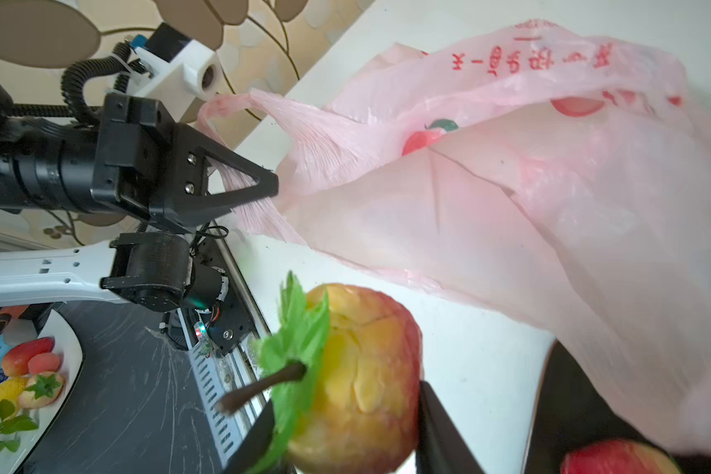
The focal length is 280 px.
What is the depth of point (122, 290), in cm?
32.0
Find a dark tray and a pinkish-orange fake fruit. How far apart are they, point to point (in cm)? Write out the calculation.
Dark tray: pixel (577, 420), depth ≈ 23.1 cm
Pinkish-orange fake fruit: pixel (356, 434), depth ≈ 6.8 cm
Offset across the image ≈ 20.9 cm
Depth offset = 23.1 - 6.8 = 16.3 cm
Total distance = √(offset across the image² + depth offset²) = √(20.9² + 16.3²) = 26.5 cm
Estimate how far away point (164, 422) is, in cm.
40.2
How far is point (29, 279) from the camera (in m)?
0.301
